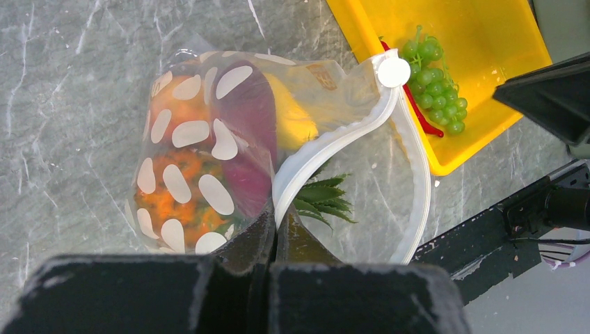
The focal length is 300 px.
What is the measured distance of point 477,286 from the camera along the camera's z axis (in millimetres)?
450

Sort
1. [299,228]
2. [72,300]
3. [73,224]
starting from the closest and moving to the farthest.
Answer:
1. [72,300]
2. [299,228]
3. [73,224]

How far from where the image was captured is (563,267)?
50.0cm

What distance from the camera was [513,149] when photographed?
0.474 m

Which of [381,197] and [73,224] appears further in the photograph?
[381,197]

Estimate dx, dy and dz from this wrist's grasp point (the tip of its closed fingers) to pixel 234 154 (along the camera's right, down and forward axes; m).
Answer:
(-0.032, -0.027, 0.040)

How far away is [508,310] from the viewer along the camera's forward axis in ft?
1.544

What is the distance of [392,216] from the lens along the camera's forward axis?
411 millimetres

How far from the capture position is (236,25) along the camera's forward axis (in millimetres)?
347

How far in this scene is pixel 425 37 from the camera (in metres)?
0.418

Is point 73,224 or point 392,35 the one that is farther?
point 392,35

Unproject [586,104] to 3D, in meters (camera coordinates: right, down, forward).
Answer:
(0.227, -0.050, 0.230)

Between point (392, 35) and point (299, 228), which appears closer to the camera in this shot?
point (299, 228)

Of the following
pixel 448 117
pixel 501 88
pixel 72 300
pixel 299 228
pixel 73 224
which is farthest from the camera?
pixel 448 117

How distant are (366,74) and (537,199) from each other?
473 millimetres

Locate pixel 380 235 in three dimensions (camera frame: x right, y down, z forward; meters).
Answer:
(0.117, 0.090, 0.406)

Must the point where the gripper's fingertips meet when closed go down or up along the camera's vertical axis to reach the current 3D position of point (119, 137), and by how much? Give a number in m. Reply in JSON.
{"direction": "up", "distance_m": 0.051}

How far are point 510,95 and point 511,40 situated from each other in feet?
0.736

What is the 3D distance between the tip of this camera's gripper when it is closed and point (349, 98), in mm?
78

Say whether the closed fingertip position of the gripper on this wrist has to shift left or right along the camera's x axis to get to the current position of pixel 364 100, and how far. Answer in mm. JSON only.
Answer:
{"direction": "right", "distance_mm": 46}

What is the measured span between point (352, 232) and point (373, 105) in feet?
0.857

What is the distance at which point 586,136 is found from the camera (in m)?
0.232

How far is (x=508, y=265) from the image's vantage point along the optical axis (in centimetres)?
46.8

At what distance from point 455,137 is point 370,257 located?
0.201 m

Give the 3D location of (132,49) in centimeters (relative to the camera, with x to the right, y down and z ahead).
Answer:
(-17.2, -12.7, 31.7)

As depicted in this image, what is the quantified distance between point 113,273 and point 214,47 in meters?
0.349

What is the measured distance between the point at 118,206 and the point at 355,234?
11.10 inches
